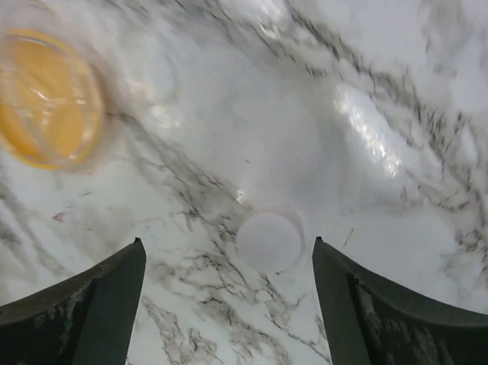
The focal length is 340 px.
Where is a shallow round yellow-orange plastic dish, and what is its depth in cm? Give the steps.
Pixel: (43, 103)
Opposite edges: (15, 29), (67, 166)
Span in pixels = sqrt((67 - 15)^2 + (166 - 29)^2) = 147 px
Physical span ≈ 8.3 cm
Distance = focal length * physical span / span in pixels = 340 * 8.3 / 147 = 19.2 cm
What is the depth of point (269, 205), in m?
0.202
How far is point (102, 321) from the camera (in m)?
0.103
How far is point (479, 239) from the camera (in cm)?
18.9
